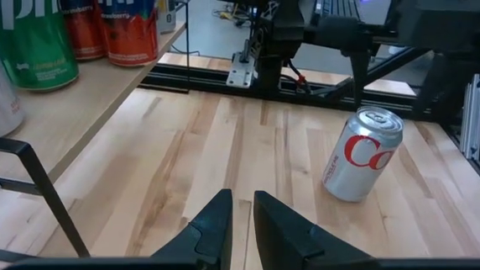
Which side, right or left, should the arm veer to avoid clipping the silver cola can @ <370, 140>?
Left
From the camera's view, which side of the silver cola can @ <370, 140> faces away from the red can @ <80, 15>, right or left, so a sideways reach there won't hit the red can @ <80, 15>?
Right
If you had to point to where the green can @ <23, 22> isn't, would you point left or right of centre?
Right
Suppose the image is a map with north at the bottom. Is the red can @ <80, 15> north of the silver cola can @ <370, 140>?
No
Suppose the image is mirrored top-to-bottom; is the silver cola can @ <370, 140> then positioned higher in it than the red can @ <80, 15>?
Yes
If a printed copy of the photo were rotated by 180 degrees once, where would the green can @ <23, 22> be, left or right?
Right
